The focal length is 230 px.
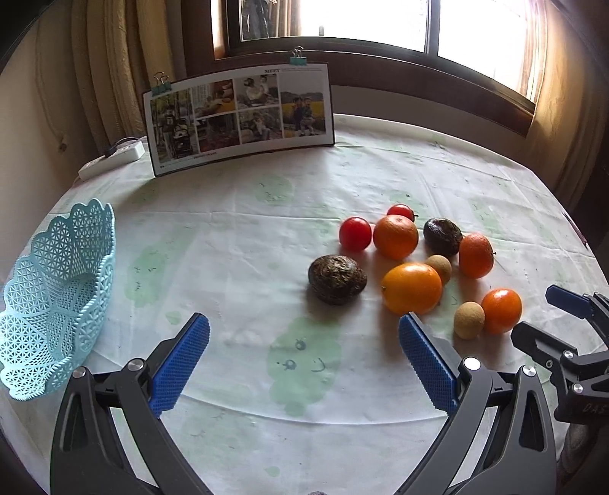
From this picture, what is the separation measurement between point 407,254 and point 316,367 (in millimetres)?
115

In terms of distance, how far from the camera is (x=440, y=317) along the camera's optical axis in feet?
0.497

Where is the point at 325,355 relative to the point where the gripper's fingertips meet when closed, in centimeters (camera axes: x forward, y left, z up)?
(0.7, -1.5, -3.2)

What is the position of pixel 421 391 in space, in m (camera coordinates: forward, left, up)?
(0.116, -0.076, -0.090)

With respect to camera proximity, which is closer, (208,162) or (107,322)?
(107,322)

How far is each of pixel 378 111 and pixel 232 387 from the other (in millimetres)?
758

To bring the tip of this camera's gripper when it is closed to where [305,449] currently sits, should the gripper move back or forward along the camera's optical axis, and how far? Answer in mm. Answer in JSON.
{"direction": "back", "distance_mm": 34}

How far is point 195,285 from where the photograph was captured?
0.174 m

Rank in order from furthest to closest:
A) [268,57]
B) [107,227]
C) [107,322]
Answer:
[268,57]
[107,227]
[107,322]

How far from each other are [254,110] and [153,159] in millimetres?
174

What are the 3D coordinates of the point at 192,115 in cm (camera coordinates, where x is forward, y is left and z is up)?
(27.7, 16.3, 19.9)

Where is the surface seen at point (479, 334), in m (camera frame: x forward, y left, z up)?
(0.137, -0.140, -0.066)

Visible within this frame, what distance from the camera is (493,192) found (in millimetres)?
280

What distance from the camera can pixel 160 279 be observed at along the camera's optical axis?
17.7cm

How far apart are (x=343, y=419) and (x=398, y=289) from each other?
88mm

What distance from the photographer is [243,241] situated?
8.12 inches

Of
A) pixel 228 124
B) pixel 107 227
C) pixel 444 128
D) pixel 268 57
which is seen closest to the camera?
pixel 107 227

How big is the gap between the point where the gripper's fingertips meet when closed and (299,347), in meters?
0.030

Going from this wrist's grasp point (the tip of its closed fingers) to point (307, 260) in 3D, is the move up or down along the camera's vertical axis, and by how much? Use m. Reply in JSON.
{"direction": "up", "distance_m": 0.027}

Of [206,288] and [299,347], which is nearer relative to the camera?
[299,347]

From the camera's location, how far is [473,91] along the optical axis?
1.581 feet

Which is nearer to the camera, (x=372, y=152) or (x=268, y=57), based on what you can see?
(x=372, y=152)

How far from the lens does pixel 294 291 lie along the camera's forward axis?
17.1 centimetres

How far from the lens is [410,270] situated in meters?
0.143

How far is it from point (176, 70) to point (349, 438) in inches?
36.86

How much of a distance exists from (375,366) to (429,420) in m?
0.055

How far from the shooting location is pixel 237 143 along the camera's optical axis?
316mm
